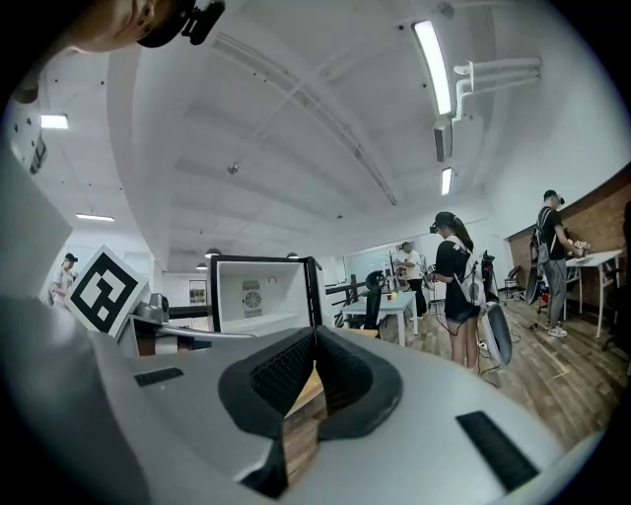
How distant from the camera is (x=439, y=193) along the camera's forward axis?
3.63 metres

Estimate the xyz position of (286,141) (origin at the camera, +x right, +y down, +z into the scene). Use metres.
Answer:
(-0.539, -1.967, 2.216)

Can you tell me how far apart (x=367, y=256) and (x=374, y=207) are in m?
1.75

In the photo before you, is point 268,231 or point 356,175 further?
point 268,231

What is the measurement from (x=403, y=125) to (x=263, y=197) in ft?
11.03

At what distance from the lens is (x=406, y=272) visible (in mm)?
3060

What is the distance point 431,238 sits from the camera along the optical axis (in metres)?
3.71

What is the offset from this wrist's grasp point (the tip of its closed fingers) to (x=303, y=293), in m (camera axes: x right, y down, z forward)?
(-0.058, 0.128, 0.565)

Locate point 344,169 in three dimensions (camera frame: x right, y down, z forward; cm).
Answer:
(61.3, -191.3, 306.3)

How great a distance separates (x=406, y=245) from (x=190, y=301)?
21.415ft

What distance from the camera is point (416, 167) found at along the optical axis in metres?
2.87

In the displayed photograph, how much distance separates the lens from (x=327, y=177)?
325.6 centimetres

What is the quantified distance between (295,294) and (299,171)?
3.02 m

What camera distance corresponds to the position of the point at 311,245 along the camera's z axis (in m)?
5.65

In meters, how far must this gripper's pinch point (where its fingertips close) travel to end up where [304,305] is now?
0.59

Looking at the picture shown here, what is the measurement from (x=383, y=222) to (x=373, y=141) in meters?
2.87

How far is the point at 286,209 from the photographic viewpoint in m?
4.18

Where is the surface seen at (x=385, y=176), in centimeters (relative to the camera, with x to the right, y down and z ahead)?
(166.0, -189.0, 318.3)

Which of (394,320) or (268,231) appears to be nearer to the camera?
(394,320)

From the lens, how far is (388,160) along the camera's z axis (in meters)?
2.75

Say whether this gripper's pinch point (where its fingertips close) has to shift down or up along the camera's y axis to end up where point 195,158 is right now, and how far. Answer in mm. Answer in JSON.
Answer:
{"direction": "up", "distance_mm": 1790}

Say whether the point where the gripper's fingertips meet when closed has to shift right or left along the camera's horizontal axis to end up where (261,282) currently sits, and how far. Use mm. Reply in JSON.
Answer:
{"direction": "left", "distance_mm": 280}

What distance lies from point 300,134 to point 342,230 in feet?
12.41

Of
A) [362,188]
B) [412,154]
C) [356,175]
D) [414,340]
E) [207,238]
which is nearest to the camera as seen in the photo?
[414,340]

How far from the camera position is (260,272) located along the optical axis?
702 millimetres

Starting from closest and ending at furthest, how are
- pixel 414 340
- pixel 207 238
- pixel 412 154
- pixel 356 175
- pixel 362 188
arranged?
pixel 414 340 → pixel 412 154 → pixel 356 175 → pixel 362 188 → pixel 207 238
